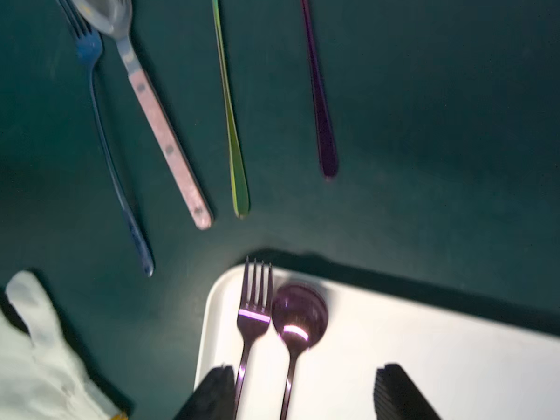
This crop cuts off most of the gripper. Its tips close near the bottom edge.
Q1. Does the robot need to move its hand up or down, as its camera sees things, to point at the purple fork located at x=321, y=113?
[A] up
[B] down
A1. A

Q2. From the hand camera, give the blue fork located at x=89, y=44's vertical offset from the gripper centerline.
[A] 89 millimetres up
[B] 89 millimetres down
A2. A

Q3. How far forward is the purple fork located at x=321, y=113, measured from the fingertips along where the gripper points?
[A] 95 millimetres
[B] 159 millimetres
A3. B

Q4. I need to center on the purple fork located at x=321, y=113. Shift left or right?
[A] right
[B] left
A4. A

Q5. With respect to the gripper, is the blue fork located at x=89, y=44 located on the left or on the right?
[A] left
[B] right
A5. A

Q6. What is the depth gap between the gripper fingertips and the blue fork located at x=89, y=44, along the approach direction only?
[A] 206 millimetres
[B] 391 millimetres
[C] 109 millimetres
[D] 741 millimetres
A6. A

